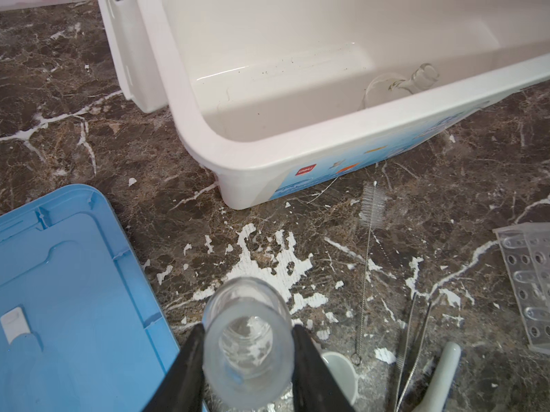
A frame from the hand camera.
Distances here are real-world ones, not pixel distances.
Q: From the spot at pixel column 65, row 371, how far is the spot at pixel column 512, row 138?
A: In the real scene, the spot at pixel column 65, row 371 and the spot at pixel column 512, row 138 are separated by 62.8 centimetres, point to point.
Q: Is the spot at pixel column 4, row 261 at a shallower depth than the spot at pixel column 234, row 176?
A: no
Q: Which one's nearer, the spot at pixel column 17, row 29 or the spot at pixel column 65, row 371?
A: Of the spot at pixel column 17, row 29 and the spot at pixel column 65, row 371, nearest the camera position is the spot at pixel column 65, row 371.
